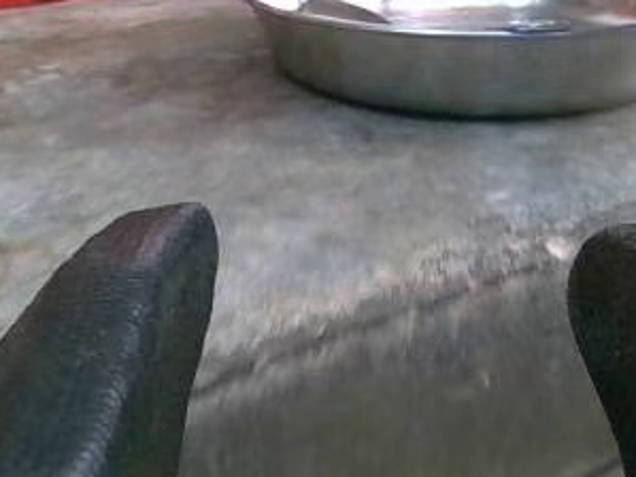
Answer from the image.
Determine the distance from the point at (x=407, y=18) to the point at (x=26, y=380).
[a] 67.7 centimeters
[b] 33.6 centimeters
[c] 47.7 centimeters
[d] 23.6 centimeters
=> [b]
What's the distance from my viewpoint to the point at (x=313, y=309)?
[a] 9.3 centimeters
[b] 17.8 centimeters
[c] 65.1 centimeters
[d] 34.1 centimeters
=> [b]
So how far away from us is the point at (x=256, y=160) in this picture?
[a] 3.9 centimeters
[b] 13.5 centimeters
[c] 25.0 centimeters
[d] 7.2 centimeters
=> [c]
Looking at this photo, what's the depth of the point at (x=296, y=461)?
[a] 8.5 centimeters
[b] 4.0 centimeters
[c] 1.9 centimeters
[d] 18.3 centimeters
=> [d]
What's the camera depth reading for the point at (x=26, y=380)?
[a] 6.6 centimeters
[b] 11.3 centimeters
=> [a]
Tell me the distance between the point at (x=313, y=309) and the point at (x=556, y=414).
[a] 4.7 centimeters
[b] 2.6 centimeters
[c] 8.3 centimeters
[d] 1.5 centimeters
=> [c]
